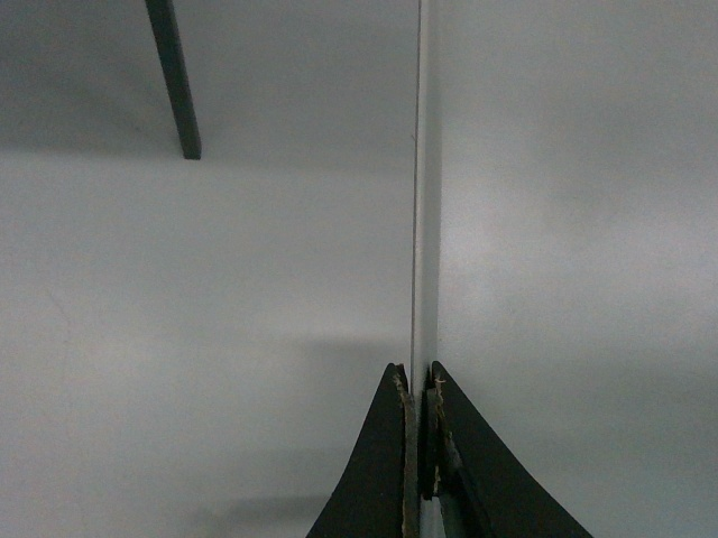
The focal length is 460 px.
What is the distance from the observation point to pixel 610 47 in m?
0.13

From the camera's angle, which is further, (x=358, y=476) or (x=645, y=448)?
(x=645, y=448)

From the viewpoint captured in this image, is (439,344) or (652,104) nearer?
(439,344)

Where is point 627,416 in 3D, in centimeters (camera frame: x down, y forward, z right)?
(3.5, 11.1, 6.4)

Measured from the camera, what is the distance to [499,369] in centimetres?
10.7

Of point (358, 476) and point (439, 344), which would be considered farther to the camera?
point (439, 344)

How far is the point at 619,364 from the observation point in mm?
113

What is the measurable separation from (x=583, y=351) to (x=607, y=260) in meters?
0.03

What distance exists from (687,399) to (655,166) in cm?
6.4

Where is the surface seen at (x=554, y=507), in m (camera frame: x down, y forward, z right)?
(0.032, 0.062, 0.026)

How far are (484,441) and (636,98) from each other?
0.371 feet

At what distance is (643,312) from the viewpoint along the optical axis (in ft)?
0.39

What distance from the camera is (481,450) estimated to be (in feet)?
0.23

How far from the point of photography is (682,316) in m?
0.12

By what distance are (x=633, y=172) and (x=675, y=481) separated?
8.1cm

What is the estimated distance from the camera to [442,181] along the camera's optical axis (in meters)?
0.11

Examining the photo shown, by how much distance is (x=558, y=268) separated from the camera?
0.381 feet
